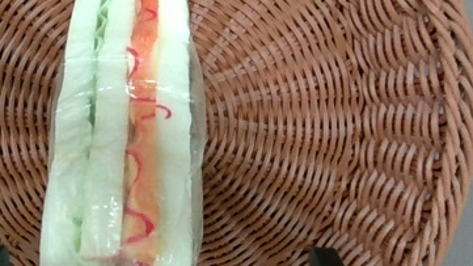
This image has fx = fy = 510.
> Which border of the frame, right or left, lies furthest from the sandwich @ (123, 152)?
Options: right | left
right
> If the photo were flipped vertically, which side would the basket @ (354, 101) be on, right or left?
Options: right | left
right
